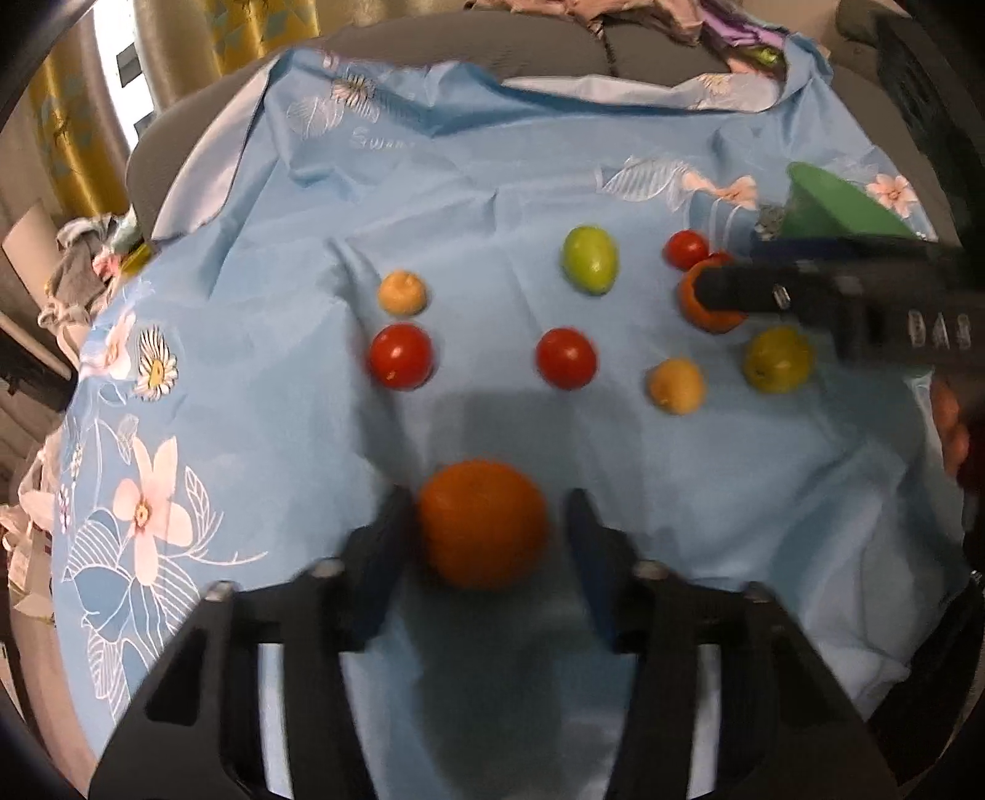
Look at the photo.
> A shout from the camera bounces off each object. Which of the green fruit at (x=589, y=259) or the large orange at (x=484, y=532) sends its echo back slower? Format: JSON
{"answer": "the green fruit"}
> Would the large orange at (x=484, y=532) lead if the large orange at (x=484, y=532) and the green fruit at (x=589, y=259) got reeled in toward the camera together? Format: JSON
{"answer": "yes"}
